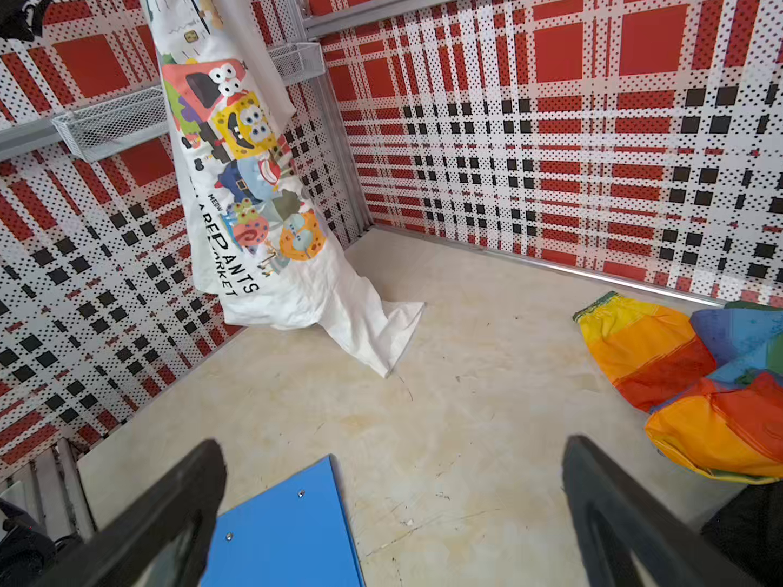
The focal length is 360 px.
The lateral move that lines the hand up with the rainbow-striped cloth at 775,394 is 27.7 cm to the right.
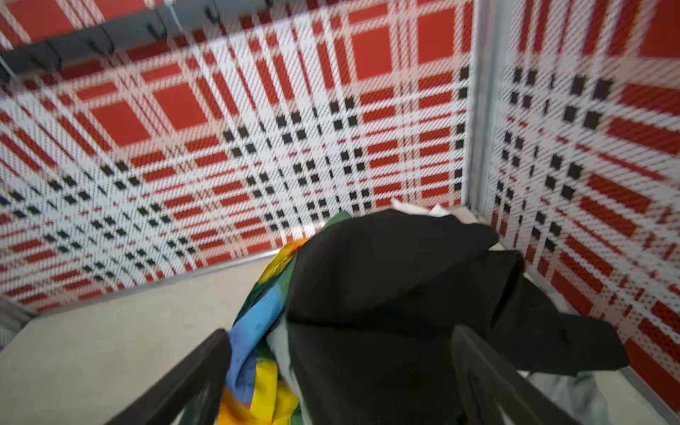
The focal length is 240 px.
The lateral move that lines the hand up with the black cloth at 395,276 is 5.2 cm to the right.
